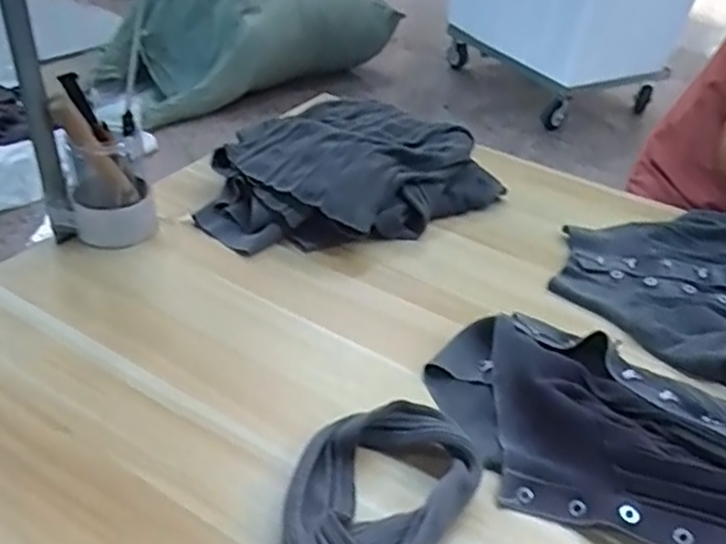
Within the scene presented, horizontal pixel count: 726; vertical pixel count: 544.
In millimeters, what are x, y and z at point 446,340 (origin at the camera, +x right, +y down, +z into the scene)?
(76, 63, 610)

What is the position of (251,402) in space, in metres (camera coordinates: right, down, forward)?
(-0.091, 0.107, 0.545)

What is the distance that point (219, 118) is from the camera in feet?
8.564

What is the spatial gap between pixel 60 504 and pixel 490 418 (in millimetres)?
328

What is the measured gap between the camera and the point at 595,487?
1.589 ft

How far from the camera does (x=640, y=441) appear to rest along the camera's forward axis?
0.491m

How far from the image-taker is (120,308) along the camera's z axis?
0.654 meters

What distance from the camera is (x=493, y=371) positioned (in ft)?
1.897

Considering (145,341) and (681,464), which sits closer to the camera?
(681,464)

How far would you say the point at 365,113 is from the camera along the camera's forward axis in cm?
85.4

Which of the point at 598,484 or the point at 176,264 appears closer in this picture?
the point at 598,484

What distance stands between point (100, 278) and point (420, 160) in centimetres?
37.4

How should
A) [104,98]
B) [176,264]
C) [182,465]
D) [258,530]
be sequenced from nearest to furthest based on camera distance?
[258,530]
[182,465]
[176,264]
[104,98]

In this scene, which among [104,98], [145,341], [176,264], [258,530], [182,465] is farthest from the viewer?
[104,98]

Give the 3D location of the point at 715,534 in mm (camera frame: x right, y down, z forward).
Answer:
(235, 175, 447)

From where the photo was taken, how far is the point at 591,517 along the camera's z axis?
1.551ft

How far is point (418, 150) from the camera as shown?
0.810 meters

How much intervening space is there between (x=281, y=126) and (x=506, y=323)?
0.387 meters

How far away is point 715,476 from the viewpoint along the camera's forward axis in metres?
0.461

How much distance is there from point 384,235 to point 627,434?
33.9cm

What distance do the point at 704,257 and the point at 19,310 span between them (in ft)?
2.262

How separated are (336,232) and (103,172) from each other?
0.248 metres
